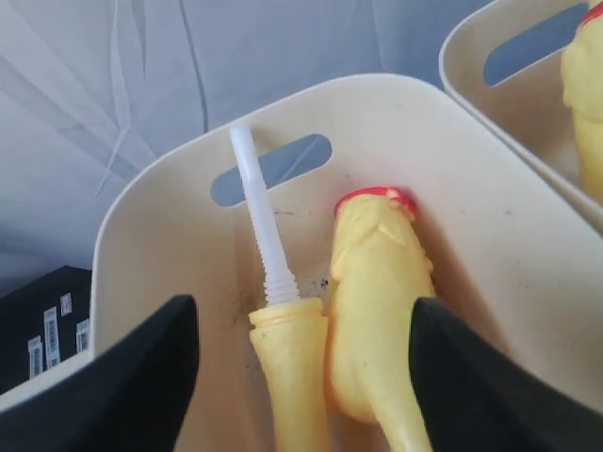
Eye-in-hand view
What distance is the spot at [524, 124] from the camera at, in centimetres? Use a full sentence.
From the lens, the spot at [524, 124] is about 30.0 cm away.
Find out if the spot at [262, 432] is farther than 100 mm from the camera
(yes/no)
yes
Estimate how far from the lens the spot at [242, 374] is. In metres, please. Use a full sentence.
The spot at [242, 374] appears at a camera distance of 0.305 m.
